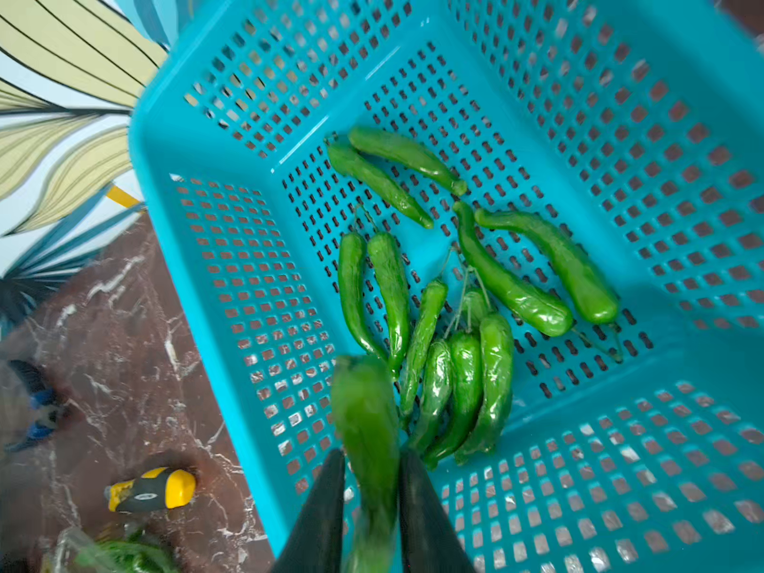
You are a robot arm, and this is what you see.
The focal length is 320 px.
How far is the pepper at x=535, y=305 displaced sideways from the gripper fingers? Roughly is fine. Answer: From here, 98 mm to the right.
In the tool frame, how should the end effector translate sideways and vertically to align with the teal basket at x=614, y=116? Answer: To center the teal basket at x=614, y=116 on the tool axis, the gripper moves 113 mm to the right and 85 mm up.
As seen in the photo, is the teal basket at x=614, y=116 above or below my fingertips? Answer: The teal basket at x=614, y=116 appears above the fingertips in the photo.
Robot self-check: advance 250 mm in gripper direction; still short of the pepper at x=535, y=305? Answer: No
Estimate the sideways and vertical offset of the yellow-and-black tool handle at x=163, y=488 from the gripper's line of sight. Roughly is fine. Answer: Move the gripper 207 mm to the left and 226 mm down.
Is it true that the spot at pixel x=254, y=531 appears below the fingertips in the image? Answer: Yes.
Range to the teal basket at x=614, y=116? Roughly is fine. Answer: Approximately 149 mm.
